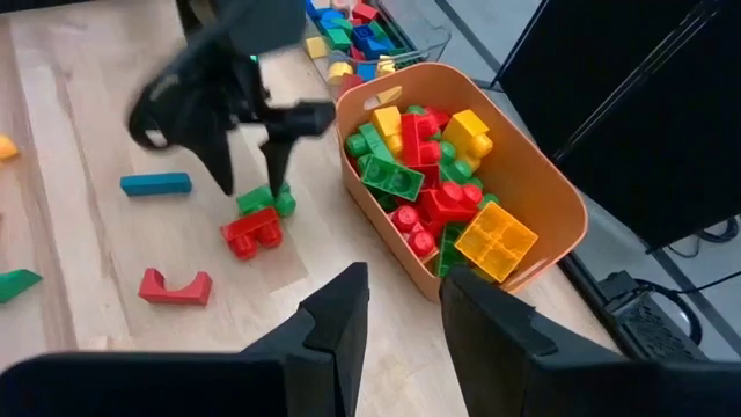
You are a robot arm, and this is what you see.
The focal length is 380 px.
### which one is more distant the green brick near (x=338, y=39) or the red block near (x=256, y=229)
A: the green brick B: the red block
A

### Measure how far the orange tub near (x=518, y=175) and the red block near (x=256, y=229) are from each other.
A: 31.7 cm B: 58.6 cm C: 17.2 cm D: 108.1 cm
A

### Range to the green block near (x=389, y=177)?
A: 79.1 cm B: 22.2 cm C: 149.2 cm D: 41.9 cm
D

